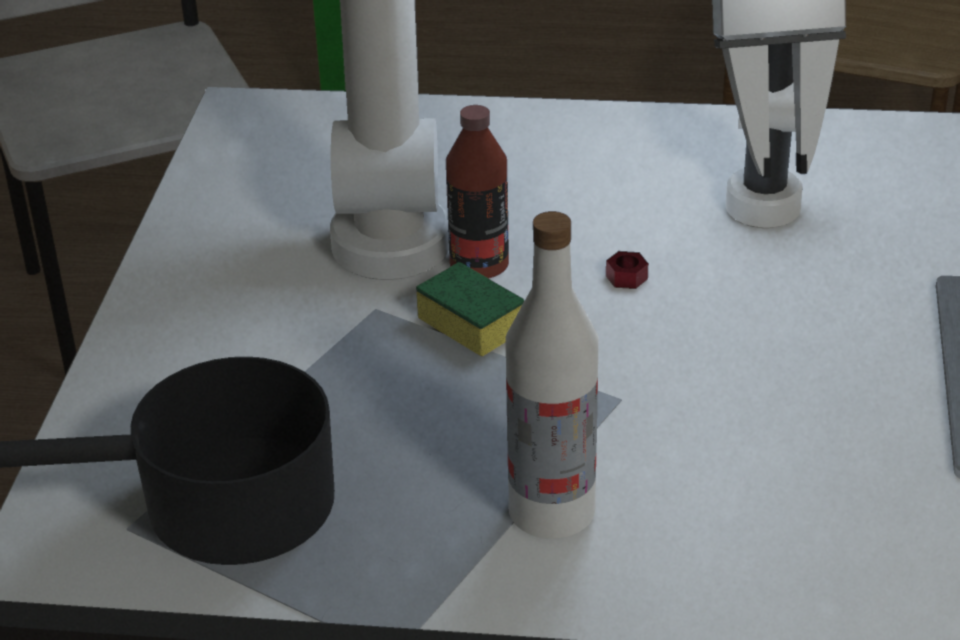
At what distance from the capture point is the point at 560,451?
4.734 ft

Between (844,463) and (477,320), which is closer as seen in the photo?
(844,463)

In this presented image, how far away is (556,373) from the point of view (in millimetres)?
1393

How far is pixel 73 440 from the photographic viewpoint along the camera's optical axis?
1461mm

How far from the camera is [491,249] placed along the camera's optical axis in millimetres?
1798

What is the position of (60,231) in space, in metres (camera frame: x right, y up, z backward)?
(-0.858, 0.181, -3.567)

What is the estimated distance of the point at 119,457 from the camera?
1472 mm

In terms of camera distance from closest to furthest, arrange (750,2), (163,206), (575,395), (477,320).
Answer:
(750,2) → (575,395) → (477,320) → (163,206)

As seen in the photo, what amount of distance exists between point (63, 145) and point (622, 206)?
134.4 cm

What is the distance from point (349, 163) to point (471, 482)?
15.09 inches

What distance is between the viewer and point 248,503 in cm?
144.4

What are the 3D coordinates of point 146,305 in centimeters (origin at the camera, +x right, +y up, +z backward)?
(-34.3, 1.5, -179.4)

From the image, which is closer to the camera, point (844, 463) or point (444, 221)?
point (844, 463)

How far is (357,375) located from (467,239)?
0.654 ft

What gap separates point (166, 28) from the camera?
327.8 centimetres

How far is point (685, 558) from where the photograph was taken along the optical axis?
1481mm

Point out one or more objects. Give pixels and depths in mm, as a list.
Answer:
- nut (627,269): 1790 mm
- pot (220,443): 1607 mm

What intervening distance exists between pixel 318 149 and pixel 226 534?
0.688 metres
